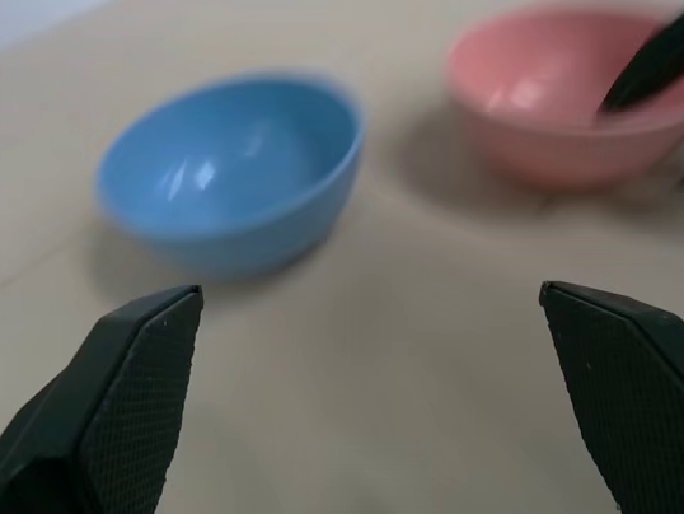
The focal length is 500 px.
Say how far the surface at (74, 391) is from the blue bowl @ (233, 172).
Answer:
roughly 255 millimeters
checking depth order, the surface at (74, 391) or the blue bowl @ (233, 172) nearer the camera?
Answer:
the surface at (74, 391)
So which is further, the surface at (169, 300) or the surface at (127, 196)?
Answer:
the surface at (127, 196)
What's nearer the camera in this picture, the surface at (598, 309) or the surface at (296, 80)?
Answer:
the surface at (598, 309)
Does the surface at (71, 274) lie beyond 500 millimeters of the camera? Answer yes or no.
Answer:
no
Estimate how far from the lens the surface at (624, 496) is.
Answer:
roughly 77 millimeters
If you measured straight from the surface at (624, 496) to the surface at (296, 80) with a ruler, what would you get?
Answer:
roughly 257 millimeters
